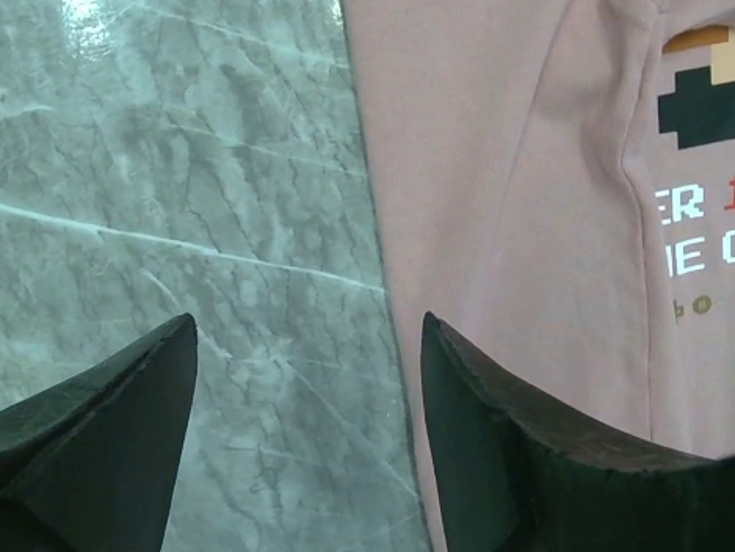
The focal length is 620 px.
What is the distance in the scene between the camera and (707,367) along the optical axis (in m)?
0.26

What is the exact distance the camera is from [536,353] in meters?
0.24

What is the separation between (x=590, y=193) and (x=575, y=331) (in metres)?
0.05

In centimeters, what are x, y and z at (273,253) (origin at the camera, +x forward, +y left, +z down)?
(22.4, 3.5, -0.8)

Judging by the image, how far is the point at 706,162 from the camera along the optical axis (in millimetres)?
233

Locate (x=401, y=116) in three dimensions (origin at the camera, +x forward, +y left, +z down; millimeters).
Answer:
(215, -12, -56)

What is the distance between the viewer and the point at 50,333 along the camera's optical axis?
221 mm

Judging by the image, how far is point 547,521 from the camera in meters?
0.07

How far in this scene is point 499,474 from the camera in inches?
3.16

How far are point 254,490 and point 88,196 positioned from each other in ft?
0.43

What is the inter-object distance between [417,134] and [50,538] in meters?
0.17

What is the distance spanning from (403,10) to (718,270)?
15.6 centimetres

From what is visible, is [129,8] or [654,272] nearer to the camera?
[129,8]

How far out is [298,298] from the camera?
0.753 ft

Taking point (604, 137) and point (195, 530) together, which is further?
point (195, 530)

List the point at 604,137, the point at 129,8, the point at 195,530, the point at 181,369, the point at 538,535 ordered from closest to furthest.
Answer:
the point at 538,535 < the point at 181,369 < the point at 129,8 < the point at 604,137 < the point at 195,530

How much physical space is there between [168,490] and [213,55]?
14.4 cm

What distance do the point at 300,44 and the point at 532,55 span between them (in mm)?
80

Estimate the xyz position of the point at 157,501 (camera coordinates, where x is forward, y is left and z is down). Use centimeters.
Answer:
(11.6, 4.0, 4.3)

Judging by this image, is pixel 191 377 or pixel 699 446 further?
pixel 699 446

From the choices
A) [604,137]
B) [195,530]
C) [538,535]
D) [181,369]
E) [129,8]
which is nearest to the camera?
[538,535]

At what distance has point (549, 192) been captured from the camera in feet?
0.75

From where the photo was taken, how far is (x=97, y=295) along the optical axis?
22.0cm
